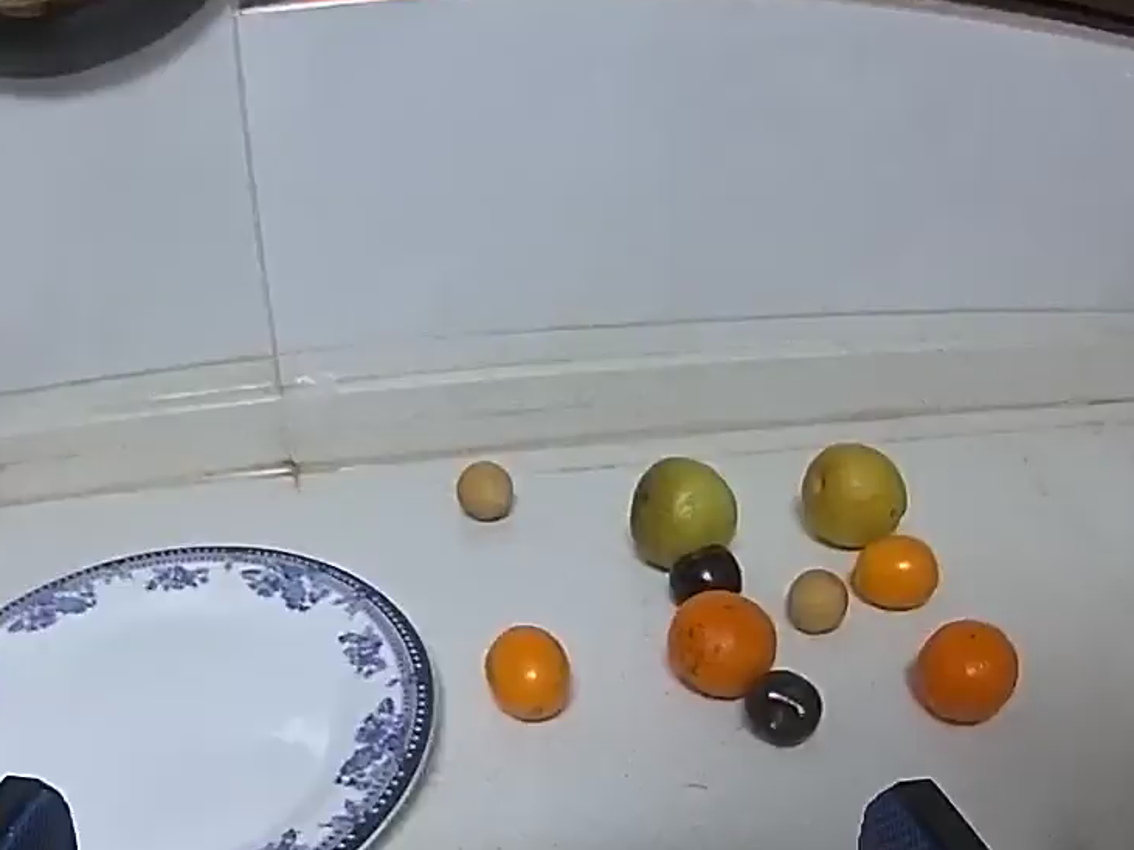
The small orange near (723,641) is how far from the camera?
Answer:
about 0.333 metres
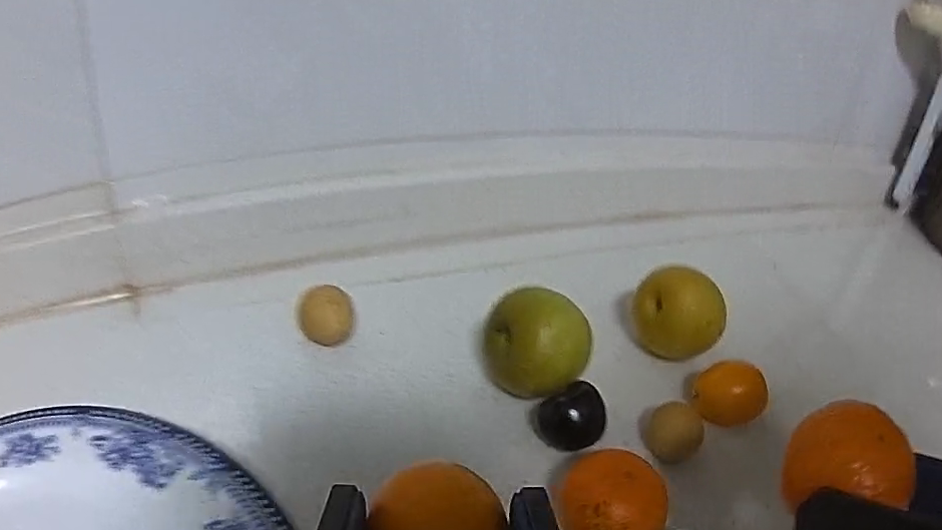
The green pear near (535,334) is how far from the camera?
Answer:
about 0.253 metres
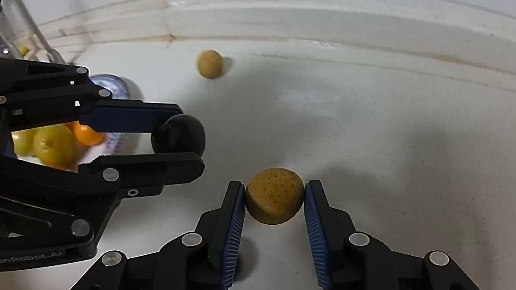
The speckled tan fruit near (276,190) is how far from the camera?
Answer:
about 0.110 metres
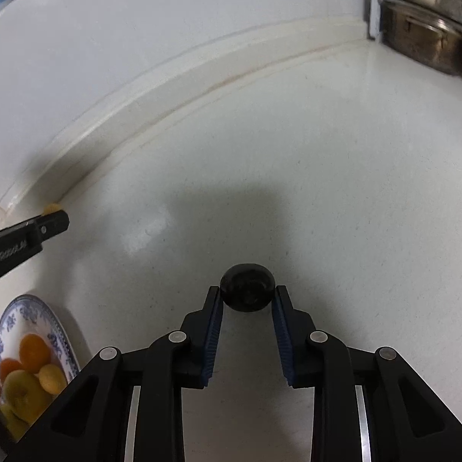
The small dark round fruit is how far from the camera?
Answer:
about 0.109 metres
